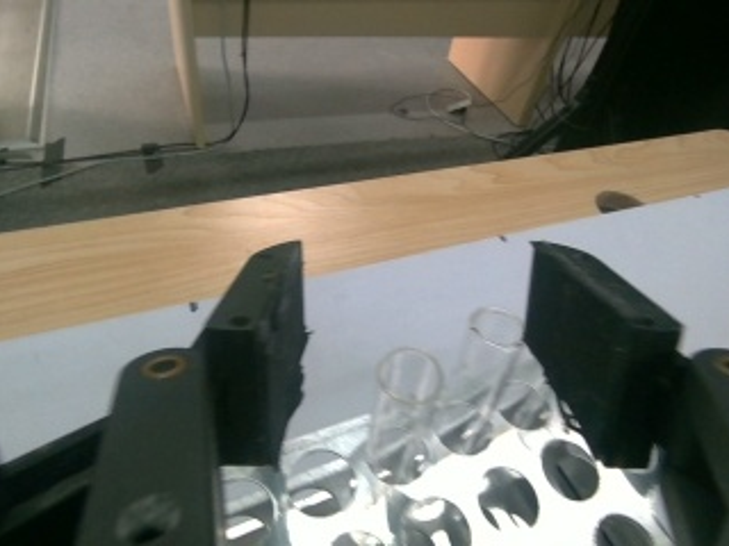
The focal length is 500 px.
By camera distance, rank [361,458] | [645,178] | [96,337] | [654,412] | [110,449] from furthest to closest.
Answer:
1. [645,178]
2. [96,337]
3. [361,458]
4. [654,412]
5. [110,449]

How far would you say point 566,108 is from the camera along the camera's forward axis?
1.437 m

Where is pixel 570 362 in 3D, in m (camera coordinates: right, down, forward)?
(0.038, 0.017, 0.090)

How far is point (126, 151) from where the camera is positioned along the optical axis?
1.465 meters

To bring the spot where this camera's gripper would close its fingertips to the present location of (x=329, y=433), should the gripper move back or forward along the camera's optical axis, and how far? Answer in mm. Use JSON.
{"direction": "forward", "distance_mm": 109}

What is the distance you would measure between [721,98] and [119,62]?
192.0 cm

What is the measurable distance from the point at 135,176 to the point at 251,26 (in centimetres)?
52.3

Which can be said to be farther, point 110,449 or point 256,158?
point 256,158

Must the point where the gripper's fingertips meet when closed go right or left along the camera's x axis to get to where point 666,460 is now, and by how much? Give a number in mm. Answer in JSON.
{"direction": "right", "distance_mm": 35}

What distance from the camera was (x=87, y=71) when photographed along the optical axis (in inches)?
69.57

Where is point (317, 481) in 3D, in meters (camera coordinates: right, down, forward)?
(-0.019, 0.086, 0.203)

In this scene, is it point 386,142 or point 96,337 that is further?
point 386,142

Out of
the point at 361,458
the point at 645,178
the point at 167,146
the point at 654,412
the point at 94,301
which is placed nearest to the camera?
the point at 654,412

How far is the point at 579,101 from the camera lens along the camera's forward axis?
4.587 ft

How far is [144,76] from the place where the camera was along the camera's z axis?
1792 millimetres

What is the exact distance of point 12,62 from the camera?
5.697ft

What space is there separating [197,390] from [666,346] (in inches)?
2.65

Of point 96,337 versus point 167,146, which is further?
point 167,146

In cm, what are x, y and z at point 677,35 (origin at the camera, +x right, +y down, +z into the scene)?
(74.7, -56.8, 116.6)

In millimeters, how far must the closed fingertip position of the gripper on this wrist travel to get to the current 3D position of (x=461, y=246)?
217

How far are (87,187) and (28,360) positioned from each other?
1285 mm

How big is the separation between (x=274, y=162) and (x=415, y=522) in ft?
4.658

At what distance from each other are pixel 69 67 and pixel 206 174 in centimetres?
83.1

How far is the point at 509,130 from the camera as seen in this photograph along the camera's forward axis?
6.023ft

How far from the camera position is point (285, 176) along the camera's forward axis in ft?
4.834

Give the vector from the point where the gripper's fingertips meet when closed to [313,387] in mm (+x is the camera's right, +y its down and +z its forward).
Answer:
(-35, 53, 125)

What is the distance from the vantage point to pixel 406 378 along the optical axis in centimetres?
24.3
